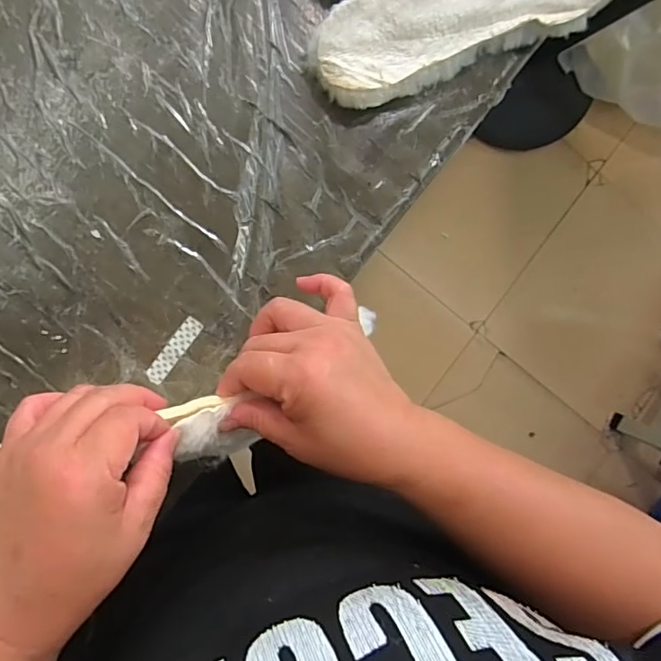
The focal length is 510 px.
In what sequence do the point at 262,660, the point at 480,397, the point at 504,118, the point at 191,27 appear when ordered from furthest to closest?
the point at 480,397
the point at 504,118
the point at 191,27
the point at 262,660

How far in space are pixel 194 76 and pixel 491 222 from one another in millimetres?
1019

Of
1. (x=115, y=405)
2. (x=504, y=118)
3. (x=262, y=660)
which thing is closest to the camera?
(x=262, y=660)

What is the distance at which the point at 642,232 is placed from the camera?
4.541 feet

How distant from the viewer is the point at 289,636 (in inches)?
8.88

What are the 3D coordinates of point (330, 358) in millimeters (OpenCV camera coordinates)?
(-1, 15, 289)

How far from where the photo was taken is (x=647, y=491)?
153.2cm

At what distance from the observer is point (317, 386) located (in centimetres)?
28.0

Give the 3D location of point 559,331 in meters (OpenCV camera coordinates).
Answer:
(0.575, -0.004, 1.367)

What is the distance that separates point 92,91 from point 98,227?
0.101 metres

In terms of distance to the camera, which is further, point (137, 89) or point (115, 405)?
point (137, 89)

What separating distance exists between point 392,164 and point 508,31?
12.8 cm

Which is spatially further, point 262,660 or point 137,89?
point 137,89

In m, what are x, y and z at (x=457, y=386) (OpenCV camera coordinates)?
(0.307, 0.131, 1.312)

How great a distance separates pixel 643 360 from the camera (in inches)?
56.91

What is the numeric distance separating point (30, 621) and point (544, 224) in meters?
1.319

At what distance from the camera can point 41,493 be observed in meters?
0.228

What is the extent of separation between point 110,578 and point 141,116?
11.82 inches

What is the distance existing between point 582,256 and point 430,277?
1.288ft

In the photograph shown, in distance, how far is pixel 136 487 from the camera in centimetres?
27.0

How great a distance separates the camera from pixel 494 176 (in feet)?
3.982

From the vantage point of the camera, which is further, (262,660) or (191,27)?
(191,27)

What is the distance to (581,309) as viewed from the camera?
1.372 metres
